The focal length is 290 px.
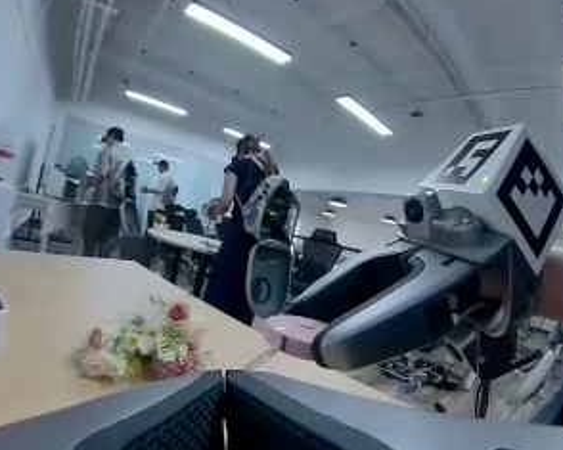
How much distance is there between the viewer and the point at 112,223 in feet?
9.20

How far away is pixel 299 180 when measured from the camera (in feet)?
19.46

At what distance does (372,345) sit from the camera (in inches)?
5.85

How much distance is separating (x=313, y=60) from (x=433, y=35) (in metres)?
1.88

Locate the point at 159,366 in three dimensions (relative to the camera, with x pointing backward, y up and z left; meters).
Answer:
(-0.315, -0.178, 0.145)

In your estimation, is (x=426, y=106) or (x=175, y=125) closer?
(x=426, y=106)

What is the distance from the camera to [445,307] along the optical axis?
152 millimetres

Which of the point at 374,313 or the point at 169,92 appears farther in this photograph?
the point at 169,92

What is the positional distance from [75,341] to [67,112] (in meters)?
5.67

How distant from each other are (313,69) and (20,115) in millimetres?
4216

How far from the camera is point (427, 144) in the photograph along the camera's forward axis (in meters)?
5.19

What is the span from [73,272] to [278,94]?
5.44 meters

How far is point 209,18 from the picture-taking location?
244.0 centimetres

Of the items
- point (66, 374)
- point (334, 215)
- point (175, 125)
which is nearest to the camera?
point (66, 374)

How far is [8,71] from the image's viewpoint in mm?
1553

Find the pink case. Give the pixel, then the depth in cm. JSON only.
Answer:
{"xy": [292, 332], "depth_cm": 17.2}

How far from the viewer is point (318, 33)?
3581 mm

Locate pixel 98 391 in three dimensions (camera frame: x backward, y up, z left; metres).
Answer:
(-0.253, -0.190, 0.196)
